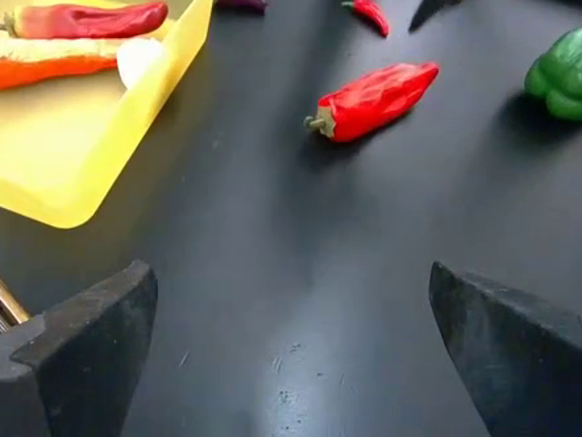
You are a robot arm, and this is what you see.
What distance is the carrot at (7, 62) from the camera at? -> About 12.6 inches
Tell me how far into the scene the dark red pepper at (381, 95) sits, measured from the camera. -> About 13.7 inches
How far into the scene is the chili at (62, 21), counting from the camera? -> About 13.7 inches
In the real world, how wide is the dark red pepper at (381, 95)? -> About 1.7 inches
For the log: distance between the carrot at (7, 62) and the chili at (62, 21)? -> About 2.3 inches
